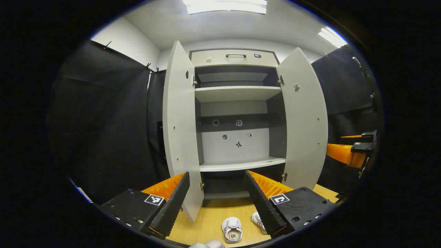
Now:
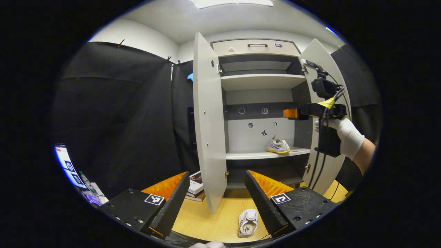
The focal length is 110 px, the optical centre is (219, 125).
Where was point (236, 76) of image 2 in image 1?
[211, 88]
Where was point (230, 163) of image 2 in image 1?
[205, 175]
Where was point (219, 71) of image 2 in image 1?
[194, 82]
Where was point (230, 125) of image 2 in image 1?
[204, 137]
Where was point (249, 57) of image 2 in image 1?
[226, 68]
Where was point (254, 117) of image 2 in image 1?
[229, 129]
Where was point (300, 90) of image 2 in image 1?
[275, 101]
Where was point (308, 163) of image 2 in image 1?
[285, 172]
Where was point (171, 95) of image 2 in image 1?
[146, 104]
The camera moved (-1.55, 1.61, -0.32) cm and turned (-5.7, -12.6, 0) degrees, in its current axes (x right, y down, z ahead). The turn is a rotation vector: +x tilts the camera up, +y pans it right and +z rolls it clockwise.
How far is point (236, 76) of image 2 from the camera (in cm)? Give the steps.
In image 1: (211, 88)
Lens distortion: too large to triangulate
Depth ≈ 47.1 cm
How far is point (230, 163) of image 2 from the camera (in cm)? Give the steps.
In image 1: (205, 175)
Lens distortion: too large to triangulate
Depth ≈ 72.3 cm
